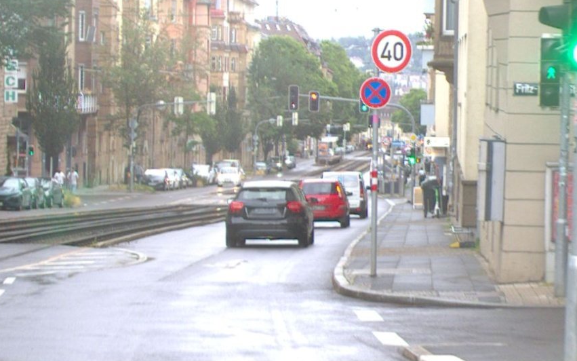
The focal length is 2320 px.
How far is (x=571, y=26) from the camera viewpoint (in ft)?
95.1

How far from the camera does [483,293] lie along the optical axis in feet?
89.5

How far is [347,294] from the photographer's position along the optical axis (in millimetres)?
28244

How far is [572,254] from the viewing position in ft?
94.4

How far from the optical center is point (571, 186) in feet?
94.2

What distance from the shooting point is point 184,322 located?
23.1 meters

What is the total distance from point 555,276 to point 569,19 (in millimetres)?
3200

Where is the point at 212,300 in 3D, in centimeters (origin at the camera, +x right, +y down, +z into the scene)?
(-86, 137, 2656)

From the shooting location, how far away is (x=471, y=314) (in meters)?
24.8

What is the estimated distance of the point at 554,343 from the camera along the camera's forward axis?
2055 cm

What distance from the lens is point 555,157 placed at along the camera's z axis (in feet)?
95.4

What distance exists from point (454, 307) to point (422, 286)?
2270 millimetres

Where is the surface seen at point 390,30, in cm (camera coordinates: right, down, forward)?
(134, -196, 3072)

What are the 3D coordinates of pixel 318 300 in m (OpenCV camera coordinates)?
(0.35, 1.38, 26.82)

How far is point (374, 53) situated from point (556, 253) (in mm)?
3860
